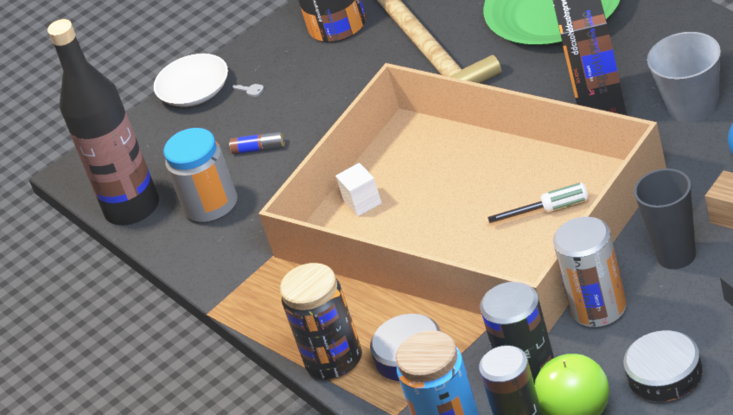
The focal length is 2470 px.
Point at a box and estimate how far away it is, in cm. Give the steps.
Location: (589, 54)
Edges: (567, 62), (613, 52)
Span in pixels = √((613 − 567)² + (62 − 52)²) = 47 px
True span ≈ 5.7 cm
Distance from the camera = focal length × true span ÷ span in pixels = 2470 × 5.7 ÷ 47 = 299.6 cm
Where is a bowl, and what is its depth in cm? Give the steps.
Location: (191, 79)
Edges: (158, 96), (225, 63)
Span in pixels = √((225 − 158)² + (96 − 63)²) = 75 px
True span ≈ 10.2 cm
Distance from the camera = focal length × true span ÷ span in pixels = 2470 × 10.2 ÷ 75 = 335.9 cm
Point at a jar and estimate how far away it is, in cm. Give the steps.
Location: (434, 375)
Edges: (402, 387), (464, 368)
Span in pixels = √((464 − 402)² + (387 − 368)²) = 65 px
True span ≈ 7.1 cm
Distance from the camera = focal length × true span ÷ span in pixels = 2470 × 7.1 ÷ 65 = 269.8 cm
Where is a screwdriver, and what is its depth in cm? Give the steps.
Location: (549, 201)
Edges: (489, 219), (586, 191)
Span in pixels = √((586 − 489)² + (219 − 191)²) = 101 px
True span ≈ 12.3 cm
Distance from the camera = focal length × true span ÷ span in pixels = 2470 × 12.3 ÷ 101 = 300.8 cm
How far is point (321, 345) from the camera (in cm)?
286.8
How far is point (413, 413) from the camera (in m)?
2.74
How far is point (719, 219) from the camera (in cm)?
294.1
